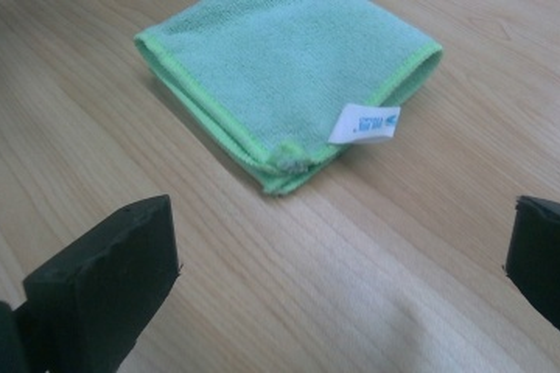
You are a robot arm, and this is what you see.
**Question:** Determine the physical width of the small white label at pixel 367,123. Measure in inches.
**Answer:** 0.7 inches

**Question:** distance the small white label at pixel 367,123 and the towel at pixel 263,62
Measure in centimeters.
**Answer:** 7.1 centimeters

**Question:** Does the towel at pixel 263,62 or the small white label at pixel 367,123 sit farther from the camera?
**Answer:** the towel

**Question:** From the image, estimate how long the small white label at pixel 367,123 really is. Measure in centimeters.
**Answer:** 2.8 centimeters

